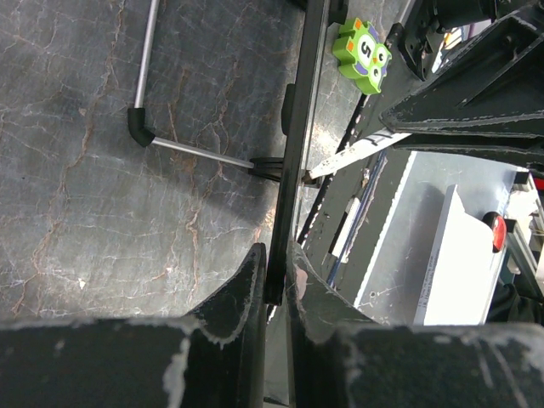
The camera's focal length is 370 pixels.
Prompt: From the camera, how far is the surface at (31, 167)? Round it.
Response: Maybe 21 centimetres.

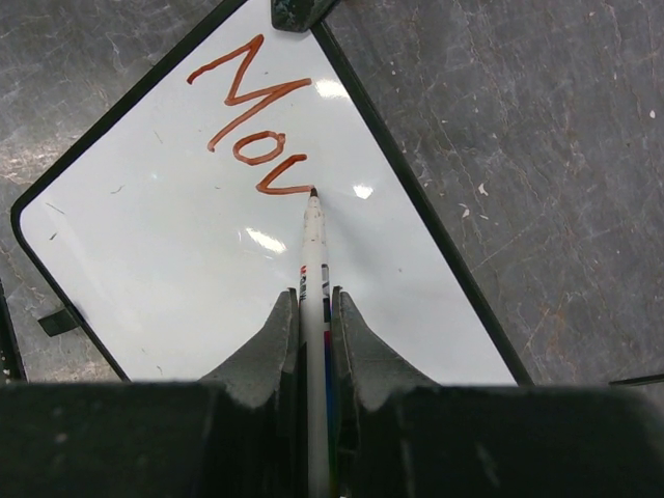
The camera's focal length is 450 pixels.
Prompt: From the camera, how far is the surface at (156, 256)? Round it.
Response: Maybe 23 centimetres.

